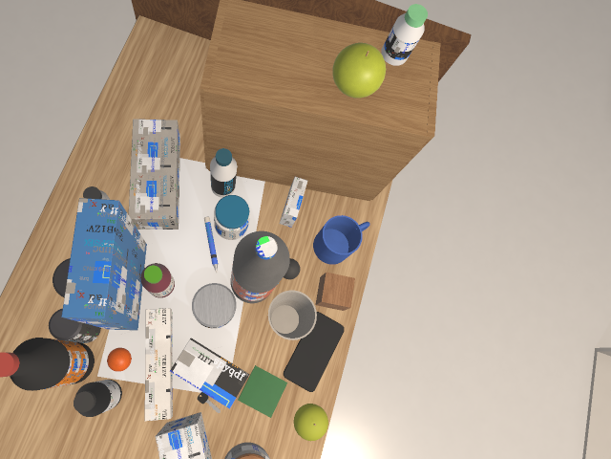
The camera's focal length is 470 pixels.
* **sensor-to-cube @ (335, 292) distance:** 91 cm
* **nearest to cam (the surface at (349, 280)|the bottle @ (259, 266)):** the bottle @ (259, 266)
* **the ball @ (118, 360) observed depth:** 83 cm
